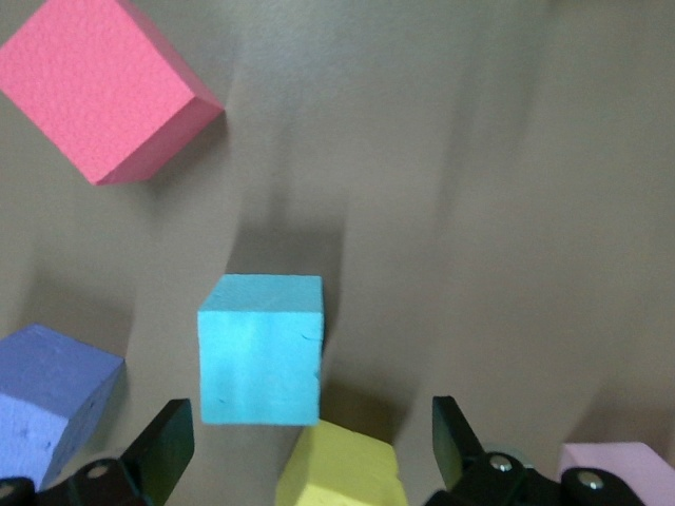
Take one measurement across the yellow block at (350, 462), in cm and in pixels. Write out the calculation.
True span ≈ 7.2 cm
Edge pixels: (287, 462), (397, 462)
Apparent span = 397 - 287 = 110 px
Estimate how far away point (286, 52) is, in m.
0.217
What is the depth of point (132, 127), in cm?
16.8
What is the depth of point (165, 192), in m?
0.232
